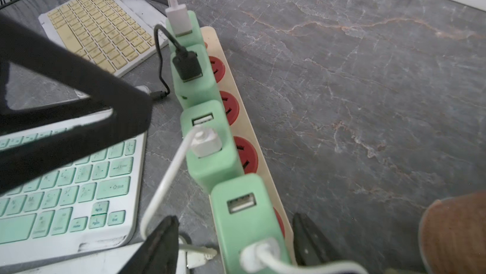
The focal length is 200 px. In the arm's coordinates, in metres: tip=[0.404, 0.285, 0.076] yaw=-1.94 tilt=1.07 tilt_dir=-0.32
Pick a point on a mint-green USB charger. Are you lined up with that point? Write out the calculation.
Mint-green USB charger: at (246, 226)
Spot straight below the gripper: (236, 223)
Offset right in the picture ≈ 0.006 m
Offset up in the picture ≈ -0.003 m
Picture right, in the arm's axes = (cos(yaw), sin(yaw)) = (cos(-1.94), sin(-1.94)) = (-0.361, -0.933)
Picture up, in the arm's axes = (-sin(yaw), cos(yaw)) = (0.933, -0.361)
Move = offset right * picture right + offset up * picture up = 0.006 * (-0.361, -0.933) + (-0.003) * (0.933, -0.361) = (-0.005, -0.005) m
Target = tip + move = (0.404, 0.285) + (-0.005, -0.005) = (0.399, 0.280) m
Distance to move = sqrt((-0.005)^2 + (-0.005)^2) = 0.007 m
Lined up (within 0.02 m)? 0.007 < 0.02, so yes
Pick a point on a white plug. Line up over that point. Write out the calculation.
White plug: at (177, 13)
Spot straight below the gripper: (236, 223)
Offset right in the picture ≈ -0.040 m
Offset up in the picture ≈ 0.121 m
Picture right, in the arm's axes = (cos(yaw), sin(yaw)) = (cos(-1.94), sin(-1.94)) = (-0.361, -0.933)
Picture up, in the arm's axes = (-sin(yaw), cos(yaw)) = (0.933, -0.361)
Move = offset right * picture right + offset up * picture up = -0.040 * (-0.361, -0.933) + 0.121 * (0.933, -0.361) = (0.127, -0.006) m
Target = tip + move = (0.404, 0.285) + (0.127, -0.006) = (0.531, 0.279) m
Distance to move = sqrt(0.127^2 + (-0.006)^2) = 0.127 m
Lined up before the move (within 0.02 m)? 0.127 >= 0.02, so no
